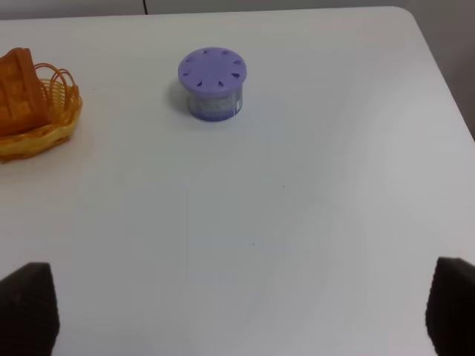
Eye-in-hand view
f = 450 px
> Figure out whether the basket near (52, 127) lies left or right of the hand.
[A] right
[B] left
B
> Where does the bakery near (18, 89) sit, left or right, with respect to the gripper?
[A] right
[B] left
B
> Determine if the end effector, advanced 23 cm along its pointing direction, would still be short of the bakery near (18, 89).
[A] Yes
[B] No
A
